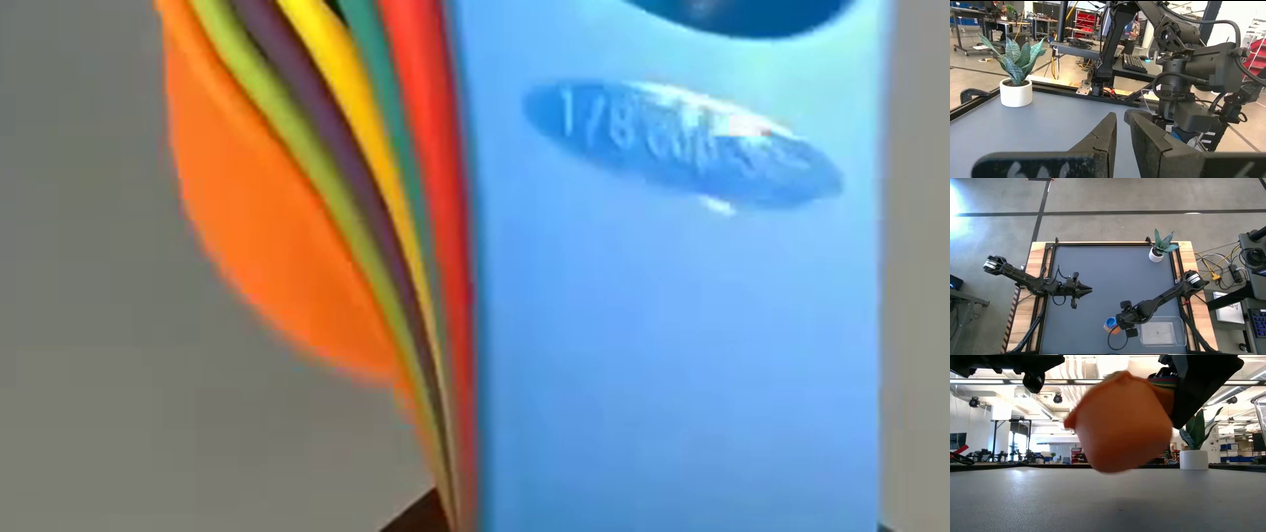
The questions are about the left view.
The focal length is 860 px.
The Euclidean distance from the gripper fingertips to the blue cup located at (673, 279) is 5.2 cm.
